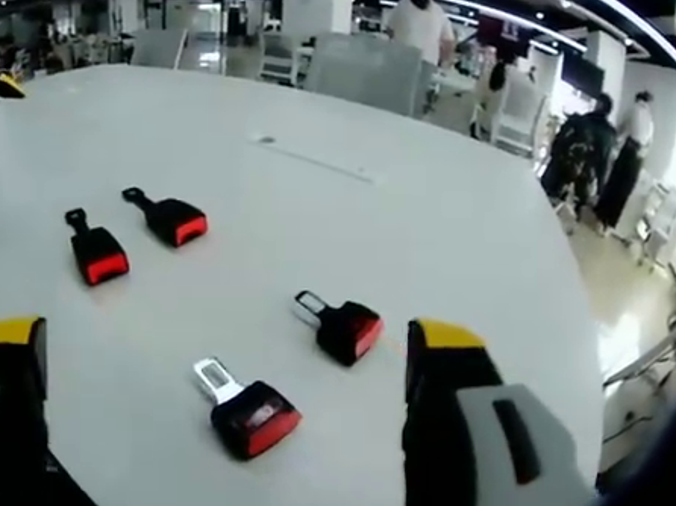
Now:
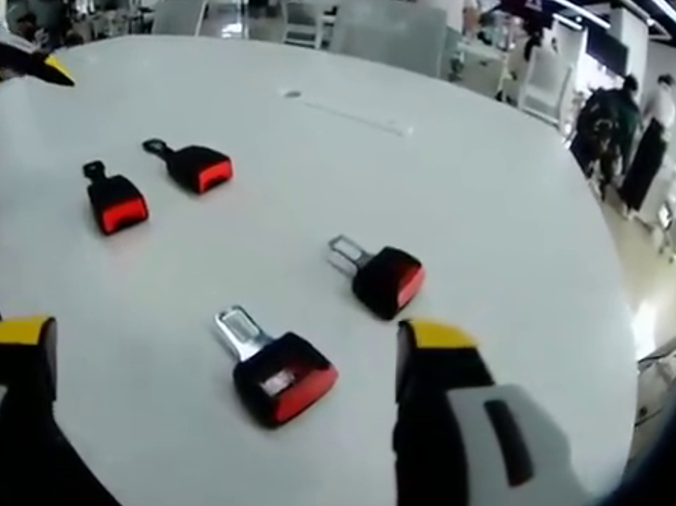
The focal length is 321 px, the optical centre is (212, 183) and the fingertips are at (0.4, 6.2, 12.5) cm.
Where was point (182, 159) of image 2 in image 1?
[160, 212]
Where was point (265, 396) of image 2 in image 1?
[238, 435]
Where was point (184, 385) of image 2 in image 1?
[165, 425]
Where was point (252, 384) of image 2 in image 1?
[227, 424]
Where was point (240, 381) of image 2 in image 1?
[216, 422]
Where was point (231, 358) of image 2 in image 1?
[208, 402]
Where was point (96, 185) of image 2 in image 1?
[79, 236]
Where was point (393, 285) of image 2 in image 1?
[352, 337]
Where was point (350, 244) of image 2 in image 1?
[314, 298]
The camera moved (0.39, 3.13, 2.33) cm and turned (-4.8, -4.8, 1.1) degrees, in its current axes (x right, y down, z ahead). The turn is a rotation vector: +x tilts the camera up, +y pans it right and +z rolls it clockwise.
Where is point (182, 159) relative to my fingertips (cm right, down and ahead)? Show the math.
Match in image 1: (160, 212)
Lens distortion: small
Corrected for the turn = (160, 212) rotated by (4.8, 4.8, -1.1) degrees = (188, 186)
Disparity in y = 186 - 159 = 27 px
Pixels from centre = 186 - 183 = 3 px
Depth = (focal length * move down - pixels from centre * move ahead) / disparity = (321 * 3.13 - 3 * 2.33) / 27 = (1004.73 - 6.99) / 27 = 997.74 / 27 = 37.0 cm
Right of the camera = (x - centre x) * depth / focal length = (182 - 212) * 37.0 / 321 = -3.5 cm
Down from the camera = (y - centre y) * depth / focal length = (159 - 183) * 37.0 / 321 = -2.8 cm
From the fingertips = (right, down, depth) - fingertips = (-3.5, -2.8, 37.0) - (0.4, 6.2, 12.5) = (-3.9, -9.0, 24.5) cm
Between the fingers? no
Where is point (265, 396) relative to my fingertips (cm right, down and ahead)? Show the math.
Match in image 1: (238, 435)
Lens distortion: too large to triangulate
Depth ~ 14.1 cm
Right of the camera ~ 2.8 cm
Down from the camera ~ 11.3 cm
From the fingertips = (right, down, depth) - fingertips = (2.8, 11.3, 14.1) - (0.4, 6.2, 12.5) = (2.4, 5.1, 1.6) cm
Between the fingers? no
